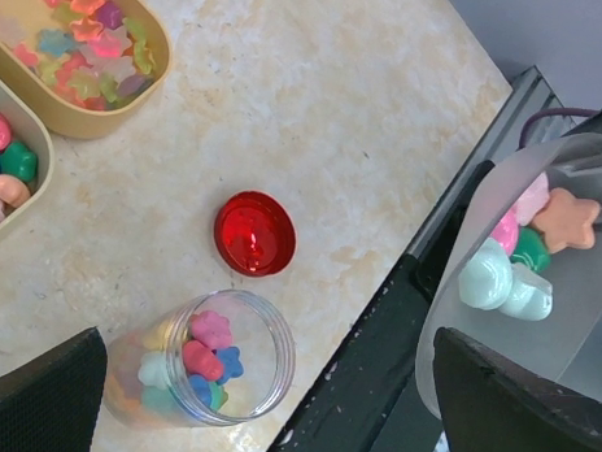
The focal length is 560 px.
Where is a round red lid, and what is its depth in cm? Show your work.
Pixel: (253, 227)
Endpoints: (224, 204), (285, 265)
Span in the image = sqrt((285 - 224)^2 + (265 - 204)^2) = 86 px
Real span: about 6.4 cm
Depth = focal length * real span / span in the image = 560 * 6.4 / 86 = 41.7 cm
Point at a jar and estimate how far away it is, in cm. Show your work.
Pixel: (157, 396)
Endpoints: (197, 298), (200, 425)
Span in the image = sqrt((200 - 197)^2 + (425 - 298)^2) = 127 px
Real span: about 5.8 cm
Depth = focal length * real span / span in the image = 560 * 5.8 / 127 = 25.6 cm
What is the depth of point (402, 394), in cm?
45.5
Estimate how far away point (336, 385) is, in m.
0.430
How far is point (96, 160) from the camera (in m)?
0.375
